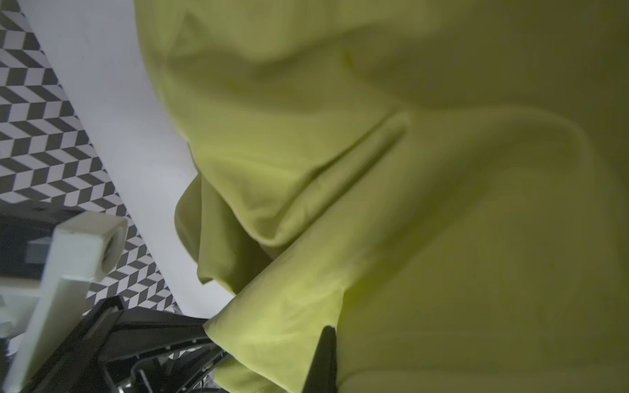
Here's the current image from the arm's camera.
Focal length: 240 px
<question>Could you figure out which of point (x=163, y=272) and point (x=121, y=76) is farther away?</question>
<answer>Point (x=163, y=272) is deeper.</answer>
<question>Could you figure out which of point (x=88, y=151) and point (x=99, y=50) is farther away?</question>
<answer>Point (x=88, y=151) is deeper.</answer>
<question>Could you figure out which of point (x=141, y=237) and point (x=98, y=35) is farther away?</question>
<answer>Point (x=141, y=237) is deeper.</answer>
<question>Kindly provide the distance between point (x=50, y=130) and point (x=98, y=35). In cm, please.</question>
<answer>About 26.1 centimetres.</answer>
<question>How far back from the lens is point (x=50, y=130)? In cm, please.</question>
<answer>46.9 centimetres, roughly.</answer>
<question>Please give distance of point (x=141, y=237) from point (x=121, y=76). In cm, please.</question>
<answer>About 37.2 centimetres apart.</answer>
